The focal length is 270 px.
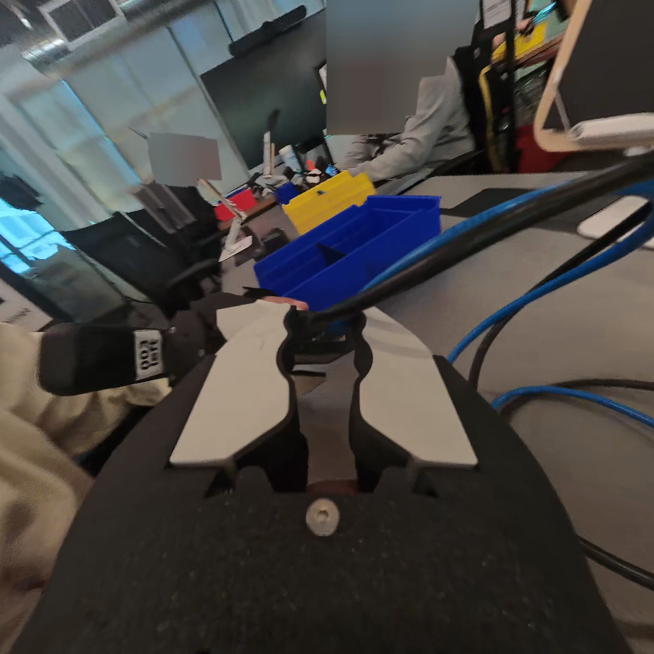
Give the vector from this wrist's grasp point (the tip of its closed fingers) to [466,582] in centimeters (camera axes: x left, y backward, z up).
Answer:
(-2.2, 10.1, -4.9)

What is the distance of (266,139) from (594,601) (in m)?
2.637

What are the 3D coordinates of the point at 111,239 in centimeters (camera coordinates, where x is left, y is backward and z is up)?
(92.8, -118.0, 37.7)

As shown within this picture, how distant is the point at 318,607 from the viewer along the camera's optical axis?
40 mm

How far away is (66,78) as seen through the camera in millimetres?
3624

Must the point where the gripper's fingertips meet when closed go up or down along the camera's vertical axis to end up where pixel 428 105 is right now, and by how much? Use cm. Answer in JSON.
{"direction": "up", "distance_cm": 78.9}

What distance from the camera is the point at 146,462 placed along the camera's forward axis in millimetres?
61

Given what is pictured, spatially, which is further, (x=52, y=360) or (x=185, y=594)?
(x=52, y=360)

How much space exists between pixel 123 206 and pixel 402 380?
572.7 cm

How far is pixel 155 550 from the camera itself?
0.147 ft

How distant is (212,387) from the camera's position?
8.0 cm

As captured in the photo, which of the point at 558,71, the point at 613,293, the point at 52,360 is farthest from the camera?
the point at 558,71

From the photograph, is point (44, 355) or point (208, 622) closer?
point (208, 622)

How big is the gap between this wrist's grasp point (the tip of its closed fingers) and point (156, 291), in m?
1.249

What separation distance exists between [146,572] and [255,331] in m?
0.072

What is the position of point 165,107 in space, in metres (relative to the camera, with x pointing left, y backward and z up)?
(2.370, -4.033, 3.227)

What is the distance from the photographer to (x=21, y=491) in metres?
0.278

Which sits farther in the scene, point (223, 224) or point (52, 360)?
point (223, 224)

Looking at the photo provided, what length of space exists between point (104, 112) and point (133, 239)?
14.114 ft

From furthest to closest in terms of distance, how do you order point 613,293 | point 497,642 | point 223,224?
point 223,224, point 613,293, point 497,642

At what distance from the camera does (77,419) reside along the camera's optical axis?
0.364m

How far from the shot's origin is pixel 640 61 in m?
0.244

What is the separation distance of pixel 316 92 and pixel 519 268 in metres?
3.935

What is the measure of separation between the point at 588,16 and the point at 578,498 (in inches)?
17.75

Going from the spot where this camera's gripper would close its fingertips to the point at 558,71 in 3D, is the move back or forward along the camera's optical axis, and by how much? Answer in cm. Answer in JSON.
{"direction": "forward", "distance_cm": 16.4}

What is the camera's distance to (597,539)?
16.2 cm

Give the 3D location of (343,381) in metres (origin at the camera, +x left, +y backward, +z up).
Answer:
(-0.020, -0.346, -0.069)
